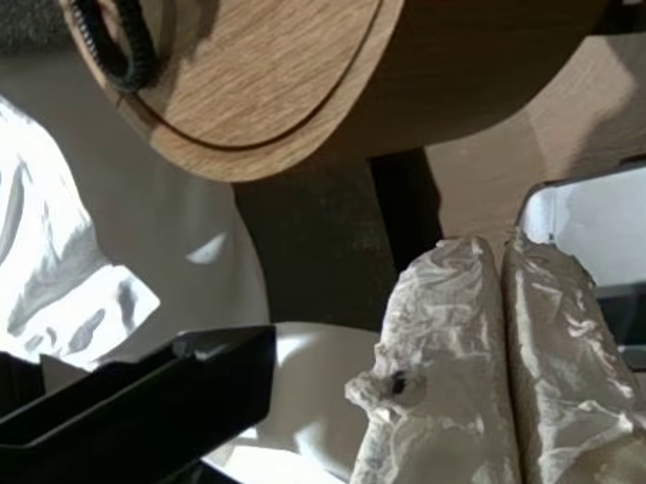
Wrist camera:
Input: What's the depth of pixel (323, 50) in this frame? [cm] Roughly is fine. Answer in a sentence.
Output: From where the picture was taken, pixel (323, 50) is about 46 cm away.
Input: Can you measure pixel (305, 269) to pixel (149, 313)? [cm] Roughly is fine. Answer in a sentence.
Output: The vector from pixel (305, 269) to pixel (149, 313) has a length of 25 cm.
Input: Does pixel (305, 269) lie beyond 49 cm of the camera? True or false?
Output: true
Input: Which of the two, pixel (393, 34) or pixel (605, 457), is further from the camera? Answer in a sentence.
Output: Ranking pixel (393, 34) and pixel (605, 457) by depth, the farther comes out as pixel (393, 34).
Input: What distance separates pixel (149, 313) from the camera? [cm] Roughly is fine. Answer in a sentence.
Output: Pixel (149, 313) appears at a camera distance of 93 cm.
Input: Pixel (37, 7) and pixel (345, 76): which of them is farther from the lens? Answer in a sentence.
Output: Of pixel (37, 7) and pixel (345, 76), the more distant from the viewpoint is pixel (37, 7).
